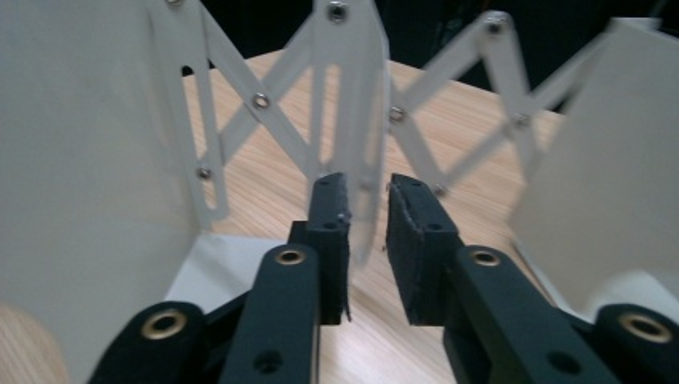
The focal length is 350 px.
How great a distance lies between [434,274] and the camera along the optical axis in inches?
3.02

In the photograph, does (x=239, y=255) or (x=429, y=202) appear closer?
(x=429, y=202)

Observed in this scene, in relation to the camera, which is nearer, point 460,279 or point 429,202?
point 460,279

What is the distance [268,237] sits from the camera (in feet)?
0.803

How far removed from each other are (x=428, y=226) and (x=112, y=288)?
0.484ft

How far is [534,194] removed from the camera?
9.13 inches

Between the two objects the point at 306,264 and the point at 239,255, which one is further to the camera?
the point at 239,255

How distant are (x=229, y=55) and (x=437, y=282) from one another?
138 millimetres

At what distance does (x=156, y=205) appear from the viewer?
18.1 cm

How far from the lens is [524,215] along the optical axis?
243 mm

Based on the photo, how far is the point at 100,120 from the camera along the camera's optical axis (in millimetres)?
139

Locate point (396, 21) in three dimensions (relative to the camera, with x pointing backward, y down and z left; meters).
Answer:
(-1.338, -0.658, -0.222)

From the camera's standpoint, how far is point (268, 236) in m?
0.246

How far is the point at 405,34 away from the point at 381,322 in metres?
1.391

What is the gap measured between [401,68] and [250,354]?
54.2cm

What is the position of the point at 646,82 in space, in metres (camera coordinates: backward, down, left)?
(-0.160, -0.051, -0.142)

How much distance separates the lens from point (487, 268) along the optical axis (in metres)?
0.066
